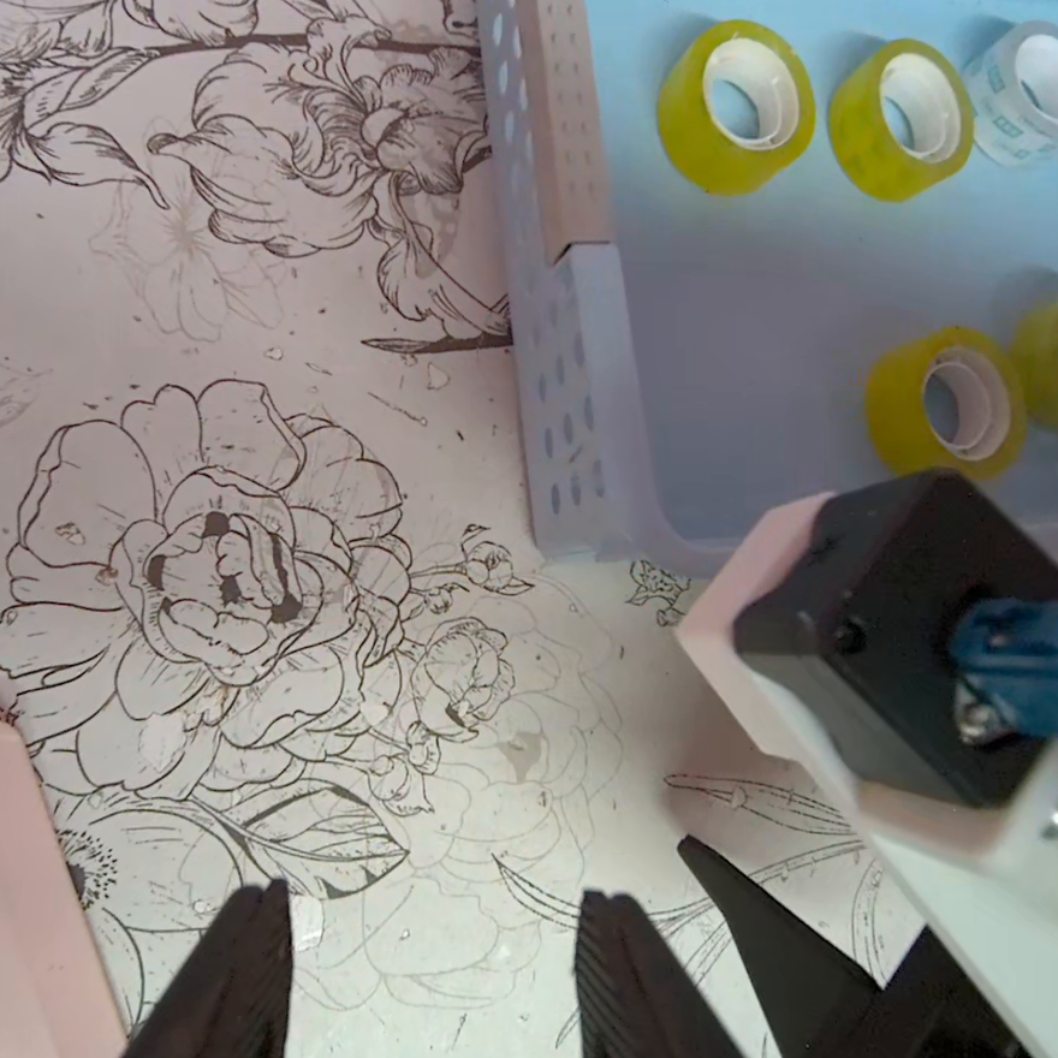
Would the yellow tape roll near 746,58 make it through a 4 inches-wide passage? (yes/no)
yes
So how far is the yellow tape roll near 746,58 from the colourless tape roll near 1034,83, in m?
0.134 meters
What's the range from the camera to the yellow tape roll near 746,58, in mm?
265 millimeters
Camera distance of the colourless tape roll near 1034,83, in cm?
30.8 centimeters
